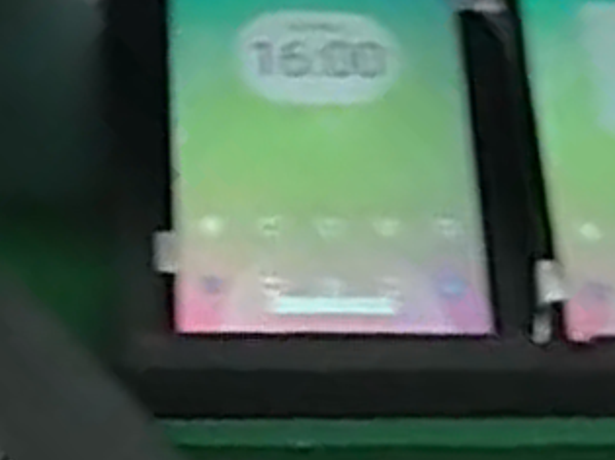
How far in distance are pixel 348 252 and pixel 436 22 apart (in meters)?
0.145

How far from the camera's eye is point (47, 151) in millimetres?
809

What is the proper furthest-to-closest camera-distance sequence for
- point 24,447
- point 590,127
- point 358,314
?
point 590,127, point 358,314, point 24,447

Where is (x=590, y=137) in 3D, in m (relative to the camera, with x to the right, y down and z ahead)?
(0.144, -0.047, 0.758)

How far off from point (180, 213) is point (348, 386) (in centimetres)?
11.7

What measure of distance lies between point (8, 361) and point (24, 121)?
23.5 cm

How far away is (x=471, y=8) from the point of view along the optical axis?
78.0 cm

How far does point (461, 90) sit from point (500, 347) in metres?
0.157

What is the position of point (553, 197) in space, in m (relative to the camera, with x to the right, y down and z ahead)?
(0.122, -0.016, 0.736)

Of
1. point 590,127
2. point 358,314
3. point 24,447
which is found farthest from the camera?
point 590,127

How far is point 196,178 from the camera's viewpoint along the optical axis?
0.699 metres

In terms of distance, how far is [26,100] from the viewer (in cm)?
81.4

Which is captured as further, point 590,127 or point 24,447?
point 590,127

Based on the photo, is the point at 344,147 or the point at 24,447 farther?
the point at 344,147

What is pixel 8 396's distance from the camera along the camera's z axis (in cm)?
60.1

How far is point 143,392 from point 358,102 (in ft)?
0.641

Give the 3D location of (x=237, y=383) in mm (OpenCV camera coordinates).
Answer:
(-32, 69, 647)

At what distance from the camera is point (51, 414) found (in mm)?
609

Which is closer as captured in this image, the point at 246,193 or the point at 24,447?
the point at 24,447

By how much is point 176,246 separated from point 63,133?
0.521 ft

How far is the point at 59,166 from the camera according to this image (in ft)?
2.652

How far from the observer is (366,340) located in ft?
2.136

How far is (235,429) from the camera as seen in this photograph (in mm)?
655
